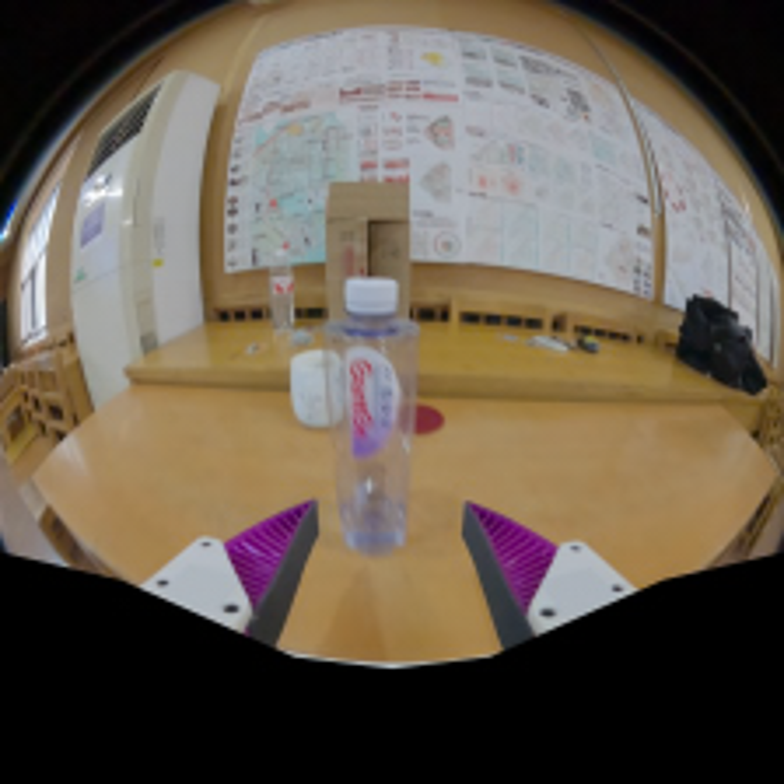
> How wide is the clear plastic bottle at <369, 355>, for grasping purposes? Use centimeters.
5.4 centimetres
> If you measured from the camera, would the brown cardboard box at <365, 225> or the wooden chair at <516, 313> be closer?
The brown cardboard box
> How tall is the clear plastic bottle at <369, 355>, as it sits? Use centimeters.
22.6 centimetres
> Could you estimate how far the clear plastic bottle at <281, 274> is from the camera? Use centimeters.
73.4 centimetres
